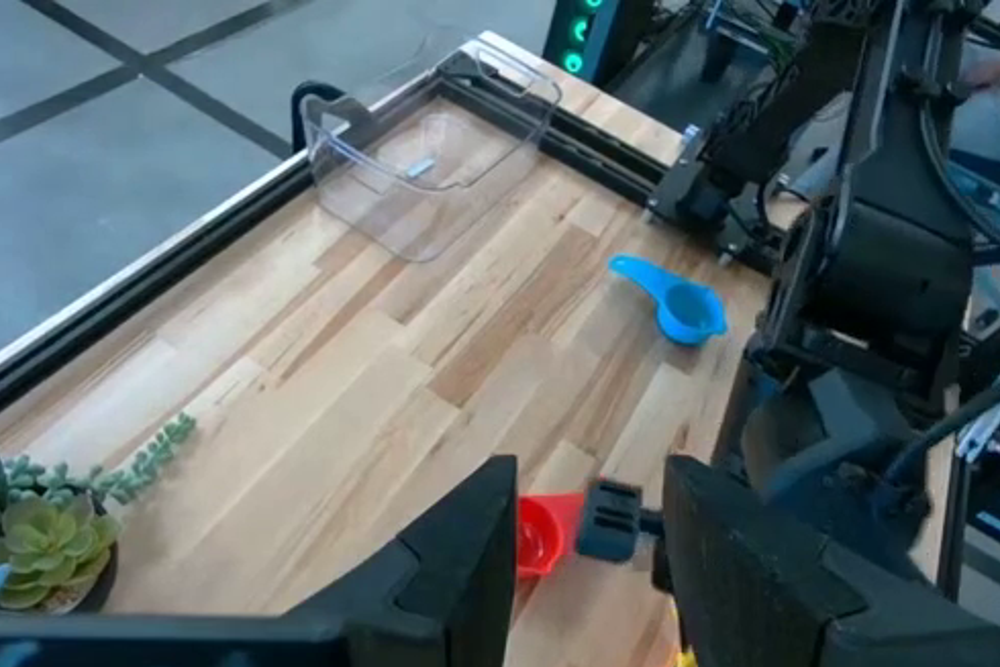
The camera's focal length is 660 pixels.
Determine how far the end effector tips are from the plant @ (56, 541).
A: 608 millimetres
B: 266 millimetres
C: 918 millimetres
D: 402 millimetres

D

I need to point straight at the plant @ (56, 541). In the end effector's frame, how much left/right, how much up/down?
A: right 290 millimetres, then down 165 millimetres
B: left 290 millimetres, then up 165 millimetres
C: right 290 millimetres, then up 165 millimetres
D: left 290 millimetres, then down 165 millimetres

D

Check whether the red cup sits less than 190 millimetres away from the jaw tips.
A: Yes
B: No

B

